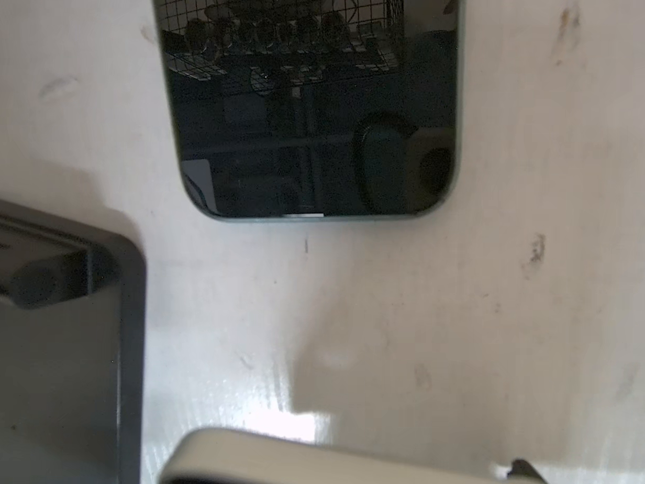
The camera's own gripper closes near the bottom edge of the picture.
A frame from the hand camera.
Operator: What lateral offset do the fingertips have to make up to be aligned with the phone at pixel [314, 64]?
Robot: Left: 15 mm
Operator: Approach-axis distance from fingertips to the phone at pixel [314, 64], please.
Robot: 32 mm
